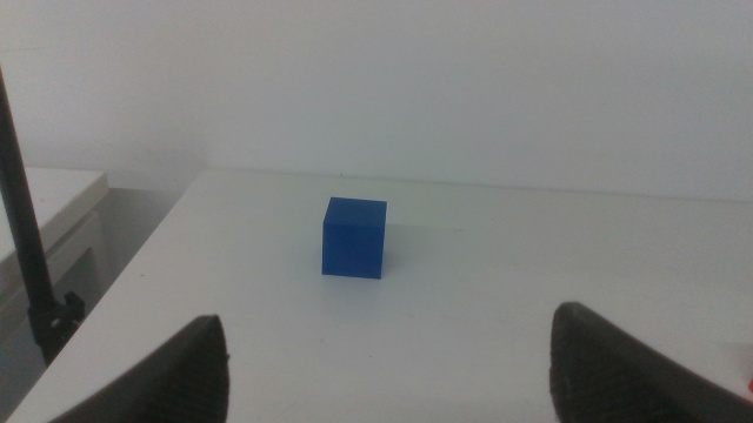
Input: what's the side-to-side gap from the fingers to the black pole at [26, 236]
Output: 28.6 centimetres to the left, approximately.
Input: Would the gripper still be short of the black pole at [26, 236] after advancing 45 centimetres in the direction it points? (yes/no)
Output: No.
